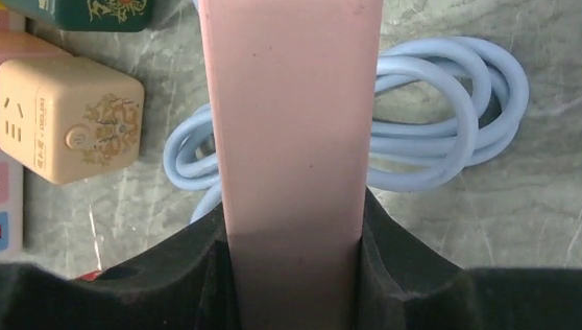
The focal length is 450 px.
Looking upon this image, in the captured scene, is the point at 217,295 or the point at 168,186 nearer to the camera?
the point at 217,295

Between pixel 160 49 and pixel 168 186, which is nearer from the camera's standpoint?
pixel 160 49

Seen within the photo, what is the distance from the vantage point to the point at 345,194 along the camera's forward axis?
8.2 cm

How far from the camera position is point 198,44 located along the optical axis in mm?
251

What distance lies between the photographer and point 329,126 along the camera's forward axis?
74 millimetres

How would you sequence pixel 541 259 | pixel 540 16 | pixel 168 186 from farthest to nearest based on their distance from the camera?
pixel 168 186 > pixel 541 259 > pixel 540 16

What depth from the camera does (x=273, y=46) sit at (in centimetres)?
6.7

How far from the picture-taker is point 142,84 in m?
0.272

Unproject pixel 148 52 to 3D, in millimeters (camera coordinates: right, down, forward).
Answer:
(-85, -67, 272)

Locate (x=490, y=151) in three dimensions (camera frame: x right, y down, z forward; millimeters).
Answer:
(80, -5, 176)

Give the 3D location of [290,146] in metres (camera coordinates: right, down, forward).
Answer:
(0.000, -0.003, 0.077)

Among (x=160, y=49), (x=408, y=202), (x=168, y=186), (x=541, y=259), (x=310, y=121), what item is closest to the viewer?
(x=310, y=121)

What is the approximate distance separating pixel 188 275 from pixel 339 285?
3.5cm

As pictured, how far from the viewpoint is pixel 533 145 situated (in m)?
0.176

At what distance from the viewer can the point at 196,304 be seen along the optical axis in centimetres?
6.5

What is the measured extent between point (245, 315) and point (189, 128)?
156mm

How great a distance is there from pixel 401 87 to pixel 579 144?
75mm

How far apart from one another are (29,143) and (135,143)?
5.5cm

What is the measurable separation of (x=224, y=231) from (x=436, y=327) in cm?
6.6

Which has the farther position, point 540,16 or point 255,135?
point 540,16

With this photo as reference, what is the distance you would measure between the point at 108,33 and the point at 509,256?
259 millimetres

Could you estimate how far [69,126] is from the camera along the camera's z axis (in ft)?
0.795

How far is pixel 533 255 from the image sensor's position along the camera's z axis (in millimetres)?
187
